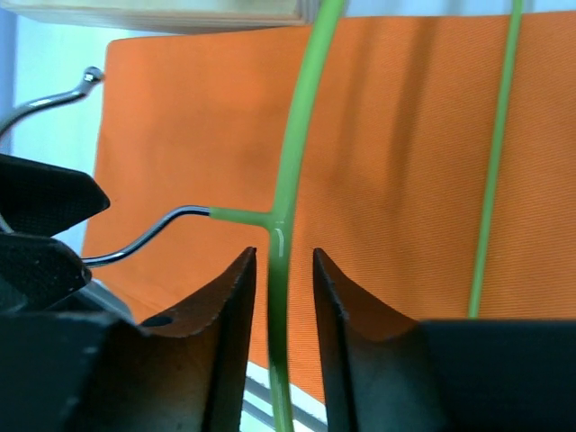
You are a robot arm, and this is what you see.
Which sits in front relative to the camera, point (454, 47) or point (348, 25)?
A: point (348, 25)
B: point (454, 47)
B
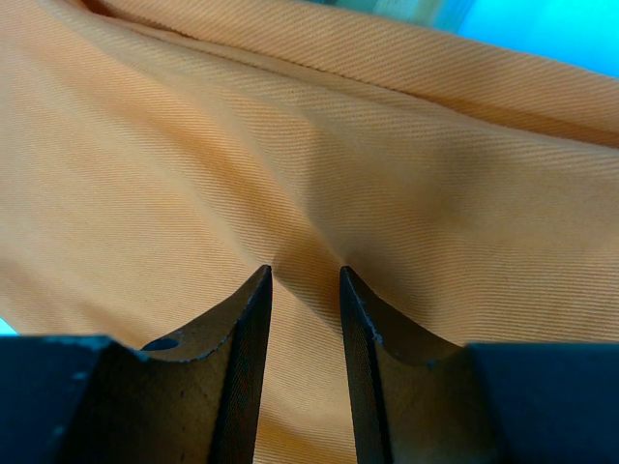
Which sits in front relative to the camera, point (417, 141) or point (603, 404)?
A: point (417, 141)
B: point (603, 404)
B
